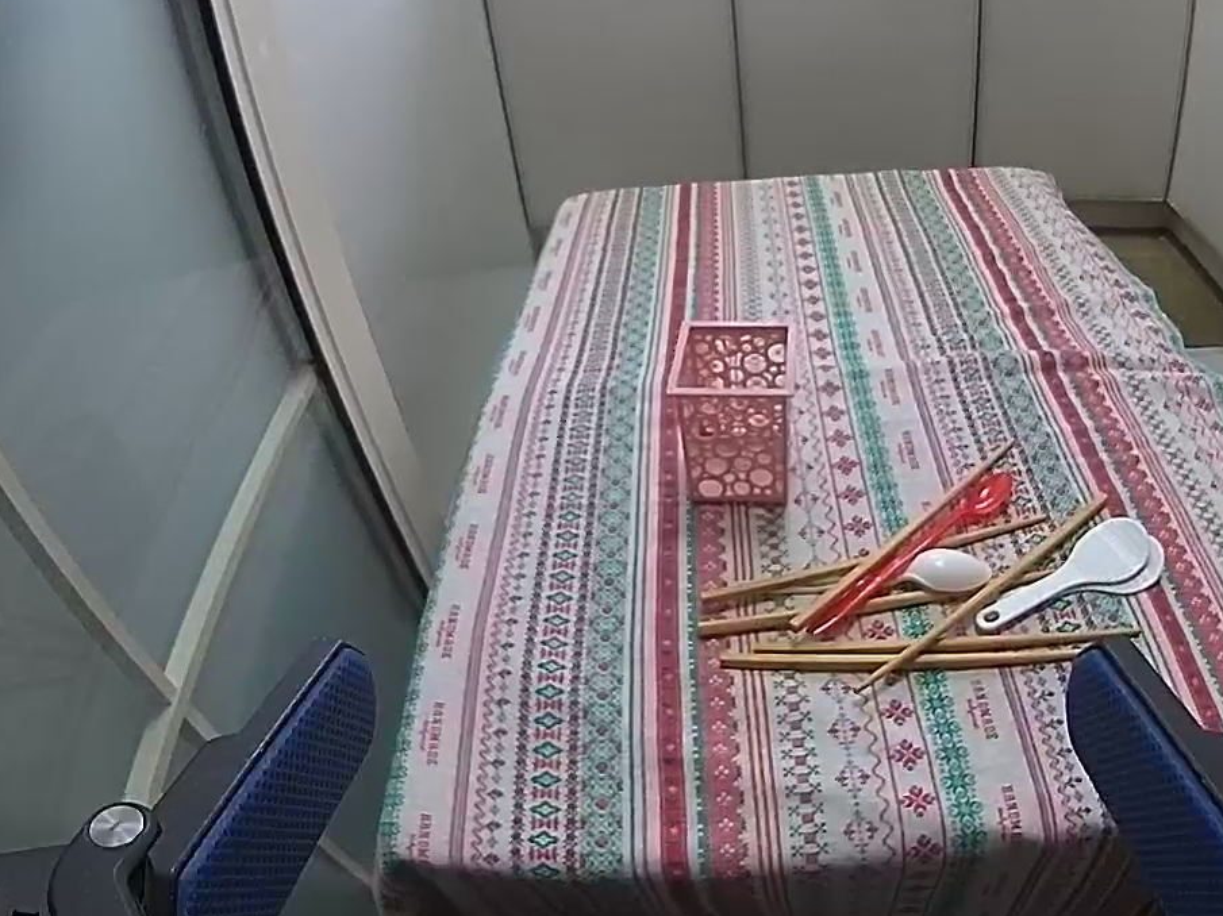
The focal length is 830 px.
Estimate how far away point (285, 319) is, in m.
0.48
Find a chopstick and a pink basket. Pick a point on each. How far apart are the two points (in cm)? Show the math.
Chopstick: pixel (995, 455), depth ~ 58.6 cm
Pink basket: pixel (739, 443), depth ~ 53.3 cm
Gap in the image plane ~ 18.8 cm
Depth gap = 58.6 - 53.3 = 5.3 cm
Distance = sqrt(gap in the image plane**2 + depth gap**2) = sqrt(18.8**2 + 5.3**2) = 19.5 cm
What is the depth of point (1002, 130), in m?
1.35
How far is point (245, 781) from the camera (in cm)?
7.7
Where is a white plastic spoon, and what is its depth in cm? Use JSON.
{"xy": [1115, 560], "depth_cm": 49.6}
